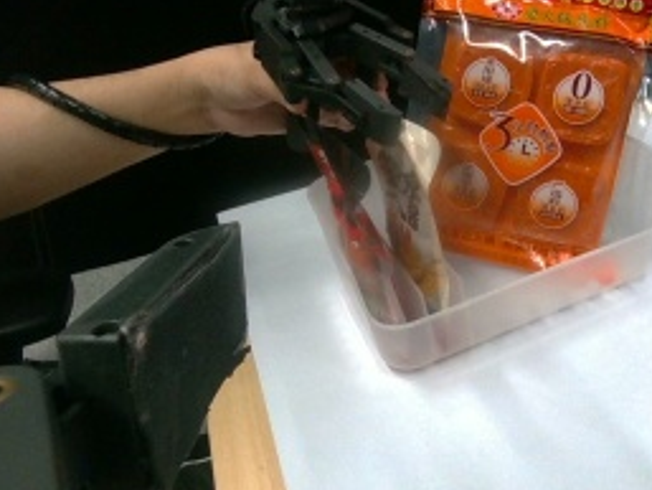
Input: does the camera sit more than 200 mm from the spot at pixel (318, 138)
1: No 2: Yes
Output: 2
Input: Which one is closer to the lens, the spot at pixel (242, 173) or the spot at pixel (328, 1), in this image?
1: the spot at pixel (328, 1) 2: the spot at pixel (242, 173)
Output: 1
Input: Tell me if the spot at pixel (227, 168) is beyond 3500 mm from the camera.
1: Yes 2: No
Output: 2
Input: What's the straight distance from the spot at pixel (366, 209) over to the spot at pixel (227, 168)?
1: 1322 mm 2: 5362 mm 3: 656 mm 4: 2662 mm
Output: 1
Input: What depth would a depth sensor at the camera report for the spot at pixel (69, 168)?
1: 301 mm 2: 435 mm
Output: 2
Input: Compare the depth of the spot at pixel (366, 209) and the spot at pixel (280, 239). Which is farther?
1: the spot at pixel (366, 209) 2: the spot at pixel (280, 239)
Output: 2
